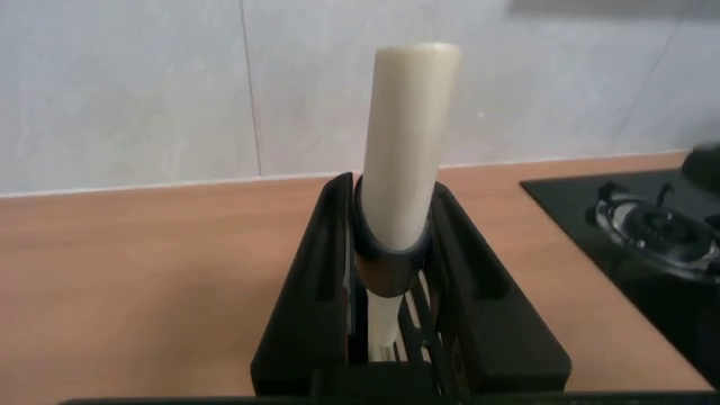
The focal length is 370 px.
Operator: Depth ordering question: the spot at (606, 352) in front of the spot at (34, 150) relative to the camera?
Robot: Yes
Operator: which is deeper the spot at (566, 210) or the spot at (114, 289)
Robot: The spot at (566, 210), I'd say.
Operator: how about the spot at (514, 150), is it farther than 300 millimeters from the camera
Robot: Yes
